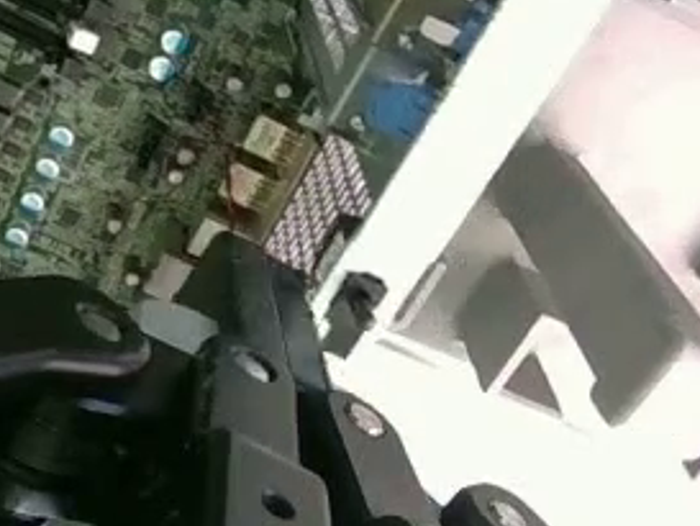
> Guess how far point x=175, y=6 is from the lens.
The camera is 32.7cm from point x=175, y=6.
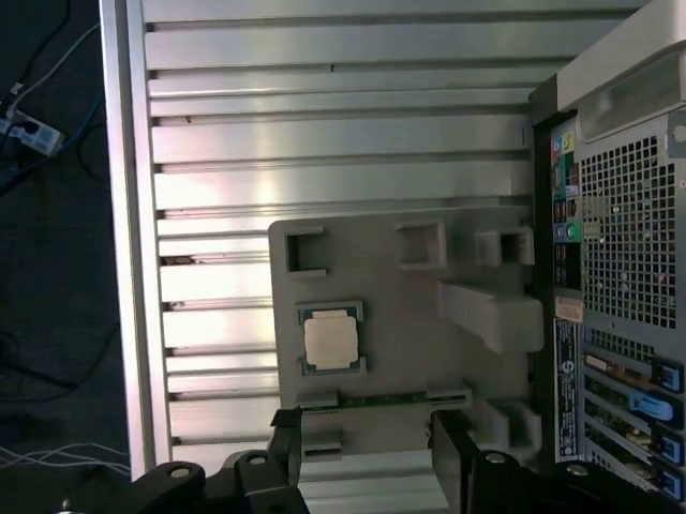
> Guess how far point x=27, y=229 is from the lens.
The camera is 115.4cm from point x=27, y=229.
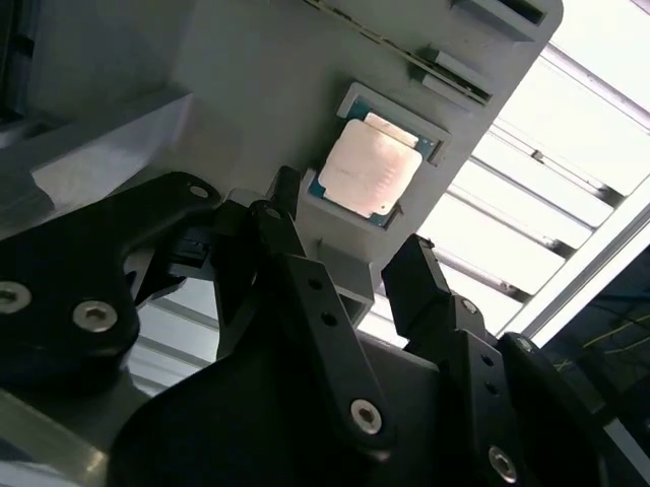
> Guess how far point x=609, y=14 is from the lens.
The camera is 19.0cm from point x=609, y=14.
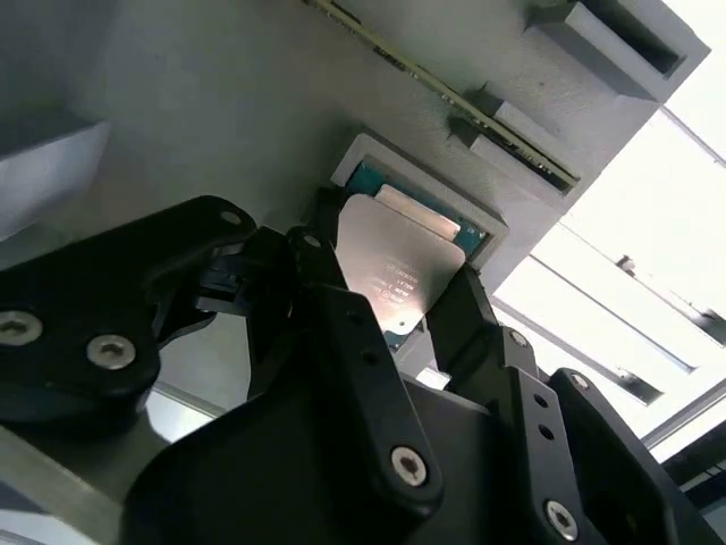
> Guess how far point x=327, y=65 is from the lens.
The camera is 13.2cm from point x=327, y=65.
